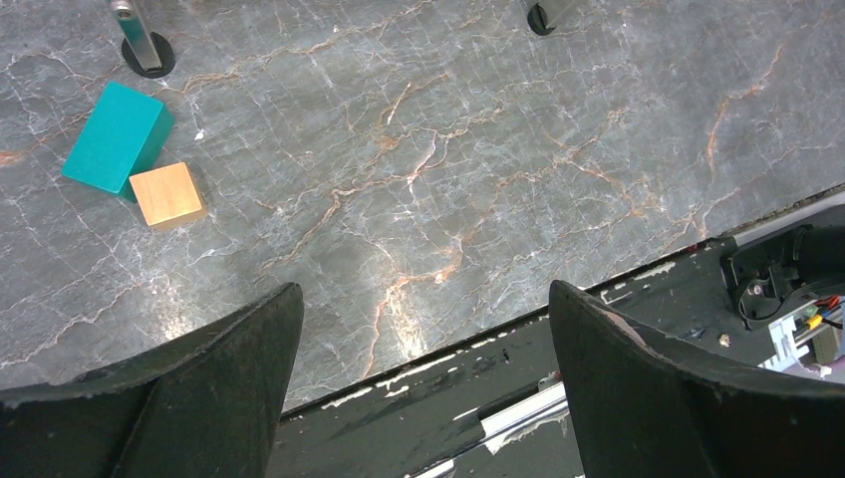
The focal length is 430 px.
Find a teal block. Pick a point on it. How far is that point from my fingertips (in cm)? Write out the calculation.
Where the fingertips would meet: at (423, 294), depth ≈ 14.9 cm
Teal block: at (125, 133), depth ≈ 20.1 cm
Ahead = object depth - fingertip depth = 20.1 - 14.9 = 5.2 cm
Right of the fingertips ≈ -14.2 cm
Down from the fingertips ≈ -6.9 cm
Straight-line distance = √(ahead² + right² + down²) = √(5.2² + (-14.2)² + (-6.9)²) = 16.6 cm
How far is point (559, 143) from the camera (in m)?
0.32
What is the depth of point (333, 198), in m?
0.26
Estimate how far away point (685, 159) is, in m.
0.37
